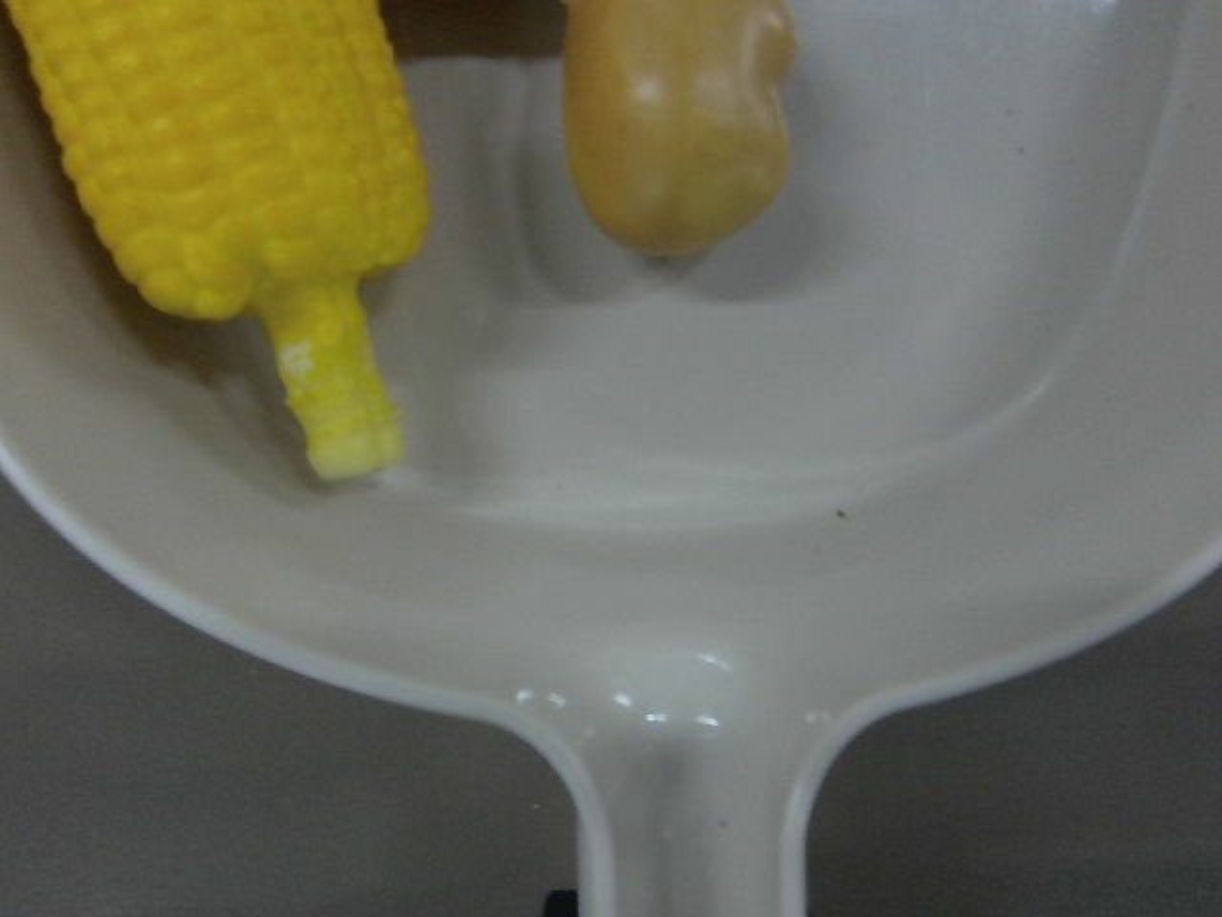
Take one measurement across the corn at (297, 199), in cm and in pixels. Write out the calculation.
Real size: about 5.2 cm
Opposite edges: (113, 261), (423, 158)
Size in the image = sqrt((423 - 113)^2 + (261 - 158)^2) = 327 px
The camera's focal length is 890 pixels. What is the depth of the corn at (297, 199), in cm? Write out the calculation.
Depth = focal length * real size / size in the image = 890 * 5.2 / 327 = 14.2 cm
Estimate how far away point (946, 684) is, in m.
0.129
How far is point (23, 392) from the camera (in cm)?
13.2
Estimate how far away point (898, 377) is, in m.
0.185
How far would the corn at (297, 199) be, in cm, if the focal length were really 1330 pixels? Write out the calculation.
Depth = focal length * real size / size in the image = 1330 * 5.2 / 327 = 21.1 cm
